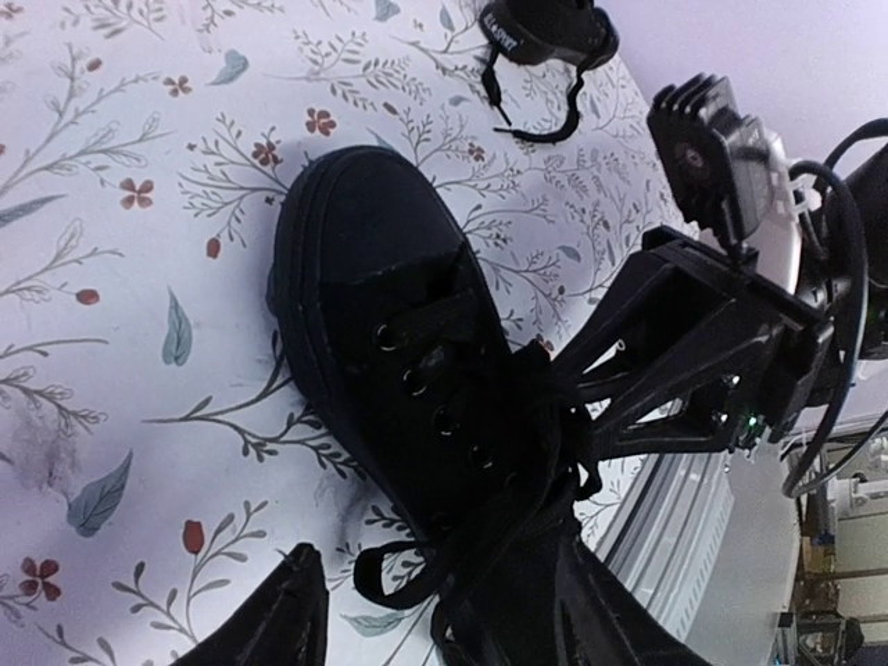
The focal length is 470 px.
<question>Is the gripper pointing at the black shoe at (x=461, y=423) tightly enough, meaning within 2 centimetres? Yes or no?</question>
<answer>yes</answer>
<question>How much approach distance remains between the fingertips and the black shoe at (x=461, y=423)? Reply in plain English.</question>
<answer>Counting only the direction the gripper points, the black shoe at (x=461, y=423) is ahead of the jaw tips by 5.9 centimetres.</answer>
